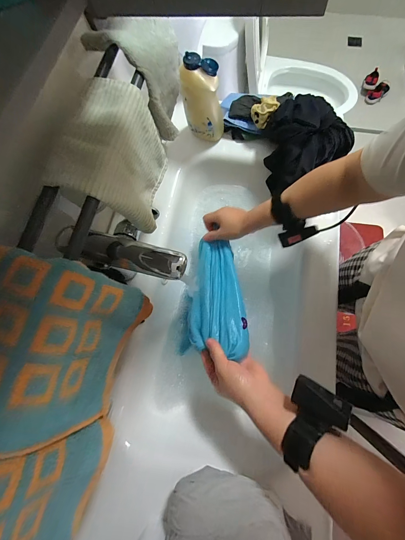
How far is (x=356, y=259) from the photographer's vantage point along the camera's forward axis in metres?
0.571

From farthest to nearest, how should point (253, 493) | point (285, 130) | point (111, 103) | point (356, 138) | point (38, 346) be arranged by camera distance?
1. point (356, 138)
2. point (285, 130)
3. point (253, 493)
4. point (111, 103)
5. point (38, 346)

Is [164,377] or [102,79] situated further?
[164,377]

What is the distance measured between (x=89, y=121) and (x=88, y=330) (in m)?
0.246

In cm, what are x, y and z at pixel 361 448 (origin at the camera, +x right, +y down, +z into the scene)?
(18.5, 19.8, 31.9)

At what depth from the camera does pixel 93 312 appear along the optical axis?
31.0 cm

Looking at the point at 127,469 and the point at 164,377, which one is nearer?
the point at 127,469

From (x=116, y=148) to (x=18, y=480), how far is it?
1.069ft

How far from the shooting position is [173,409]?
0.549 meters

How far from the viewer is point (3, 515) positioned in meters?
0.265

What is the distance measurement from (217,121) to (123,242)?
0.340 m

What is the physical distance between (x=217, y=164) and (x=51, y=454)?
21.17 inches

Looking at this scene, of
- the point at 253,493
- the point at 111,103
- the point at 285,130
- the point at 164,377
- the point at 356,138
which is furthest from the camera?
the point at 356,138

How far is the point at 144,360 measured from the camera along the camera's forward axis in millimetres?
573

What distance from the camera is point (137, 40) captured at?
0.316 metres

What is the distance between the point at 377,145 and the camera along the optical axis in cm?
26.7

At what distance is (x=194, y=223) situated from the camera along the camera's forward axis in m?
0.641

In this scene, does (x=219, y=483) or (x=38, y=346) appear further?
(x=219, y=483)

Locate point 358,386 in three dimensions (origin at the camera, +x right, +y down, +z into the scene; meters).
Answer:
(0.294, 0.208, 0.500)

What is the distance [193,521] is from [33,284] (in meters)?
0.352

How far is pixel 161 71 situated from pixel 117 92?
8.7 cm

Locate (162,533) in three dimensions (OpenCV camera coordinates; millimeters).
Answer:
(-49, 347, 432)

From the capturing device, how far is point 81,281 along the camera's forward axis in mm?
287
